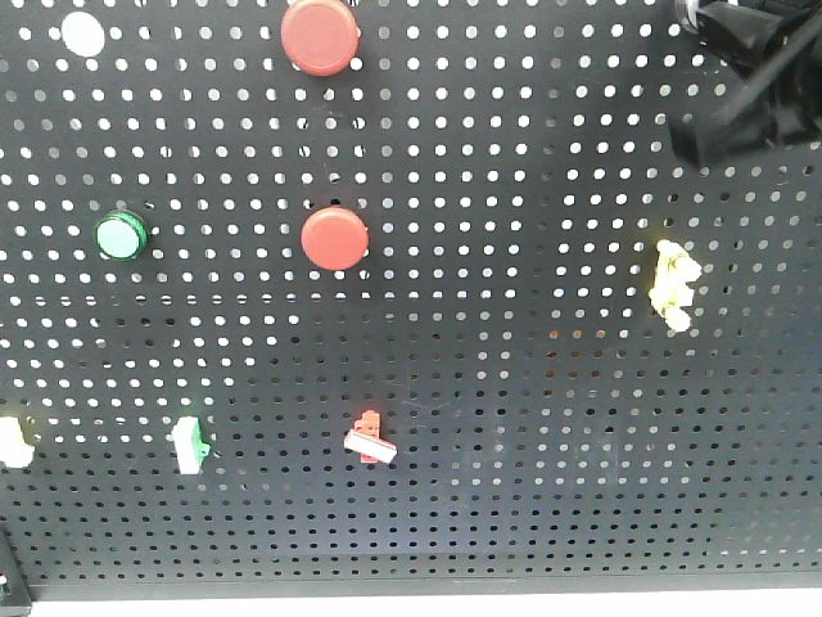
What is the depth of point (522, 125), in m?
0.365
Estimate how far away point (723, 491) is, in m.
0.489
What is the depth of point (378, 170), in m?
0.373
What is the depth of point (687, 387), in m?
0.447
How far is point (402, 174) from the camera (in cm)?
37.5
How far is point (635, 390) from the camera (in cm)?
45.0
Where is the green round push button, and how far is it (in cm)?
(121, 237), 37.4 cm
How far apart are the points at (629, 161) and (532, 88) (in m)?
0.075
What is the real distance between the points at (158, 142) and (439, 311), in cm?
19.9
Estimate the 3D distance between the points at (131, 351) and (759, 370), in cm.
43.2
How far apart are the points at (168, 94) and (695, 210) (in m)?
0.319
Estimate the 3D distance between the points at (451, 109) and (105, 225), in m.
0.214
